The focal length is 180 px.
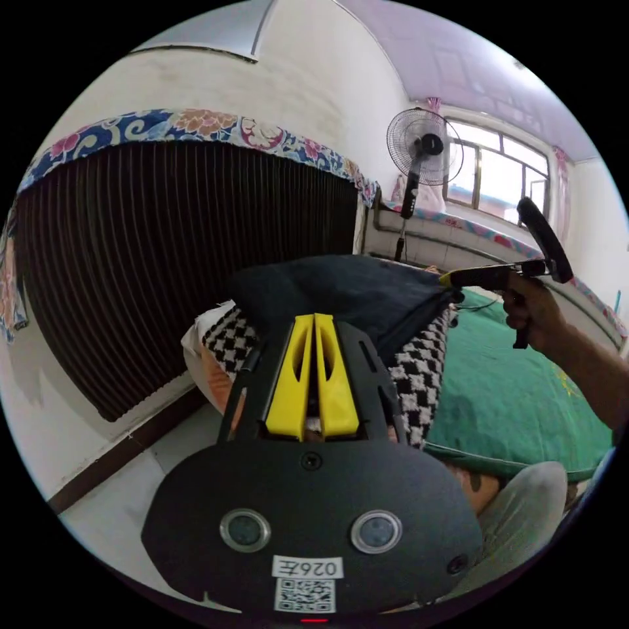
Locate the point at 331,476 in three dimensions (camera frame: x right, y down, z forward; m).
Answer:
(0.004, 0.046, 0.042)

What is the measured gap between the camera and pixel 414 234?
1.284m

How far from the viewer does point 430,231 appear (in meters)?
1.215

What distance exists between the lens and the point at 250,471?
0.139 ft

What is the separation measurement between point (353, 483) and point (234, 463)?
0.037 meters

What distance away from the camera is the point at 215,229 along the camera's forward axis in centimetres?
50.5

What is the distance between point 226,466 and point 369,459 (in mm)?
45

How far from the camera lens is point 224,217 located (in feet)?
1.668

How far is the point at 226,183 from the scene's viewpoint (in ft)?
1.484

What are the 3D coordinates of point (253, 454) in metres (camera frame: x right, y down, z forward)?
(-0.020, 0.042, 0.047)

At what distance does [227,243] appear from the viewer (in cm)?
55.8

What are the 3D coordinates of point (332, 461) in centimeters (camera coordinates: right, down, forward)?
(0.5, 4.3, 4.6)

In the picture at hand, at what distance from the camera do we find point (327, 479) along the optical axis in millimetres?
42

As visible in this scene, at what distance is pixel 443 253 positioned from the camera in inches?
48.09
